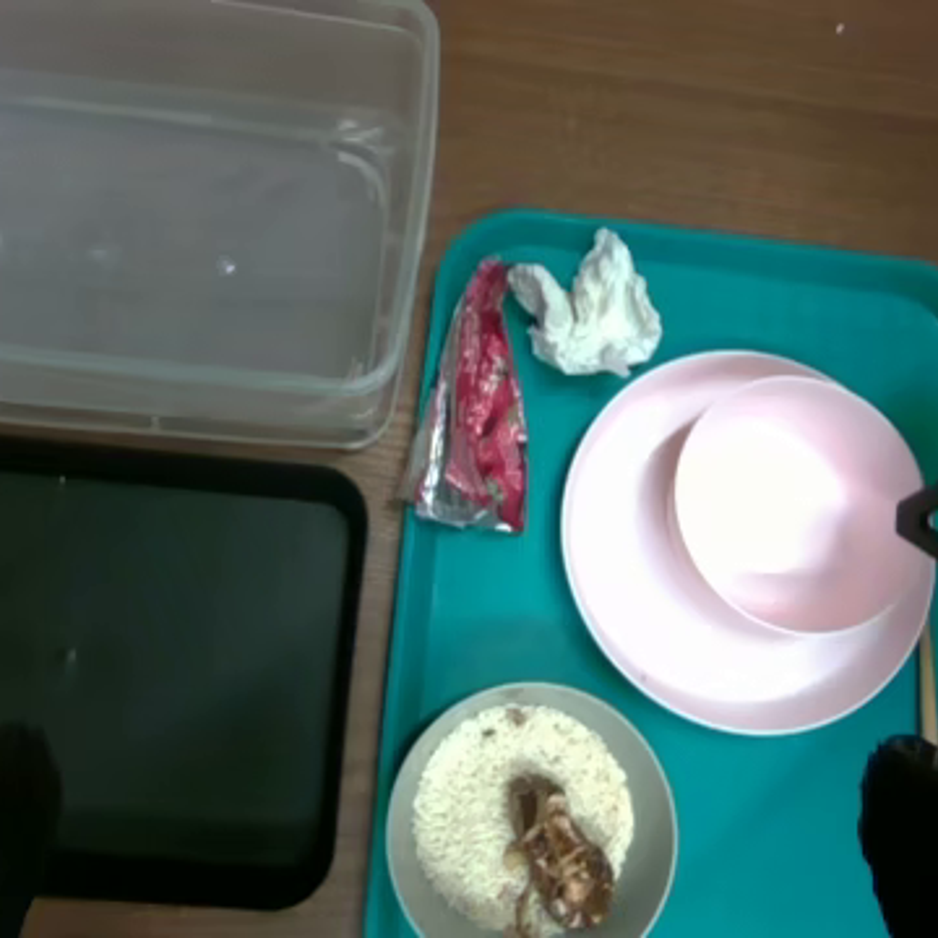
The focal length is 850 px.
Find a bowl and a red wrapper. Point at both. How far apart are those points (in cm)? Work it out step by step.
Bowl: pixel (793, 467), depth: about 43.0 cm
Red wrapper: pixel (465, 483), depth: about 39.1 cm
Gap across the image: about 16.7 cm
Depth gap = 43.0 - 39.1 = 3.9 cm
Total distance = sqrt(gap across the image^2 + depth gap^2) = sqrt(16.7^2 + 3.9^2) = 17.1 cm
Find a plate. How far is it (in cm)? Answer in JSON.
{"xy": [759, 681], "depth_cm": 40.5}
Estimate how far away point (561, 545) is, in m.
0.396
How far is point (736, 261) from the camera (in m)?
0.455
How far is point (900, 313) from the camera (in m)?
0.462
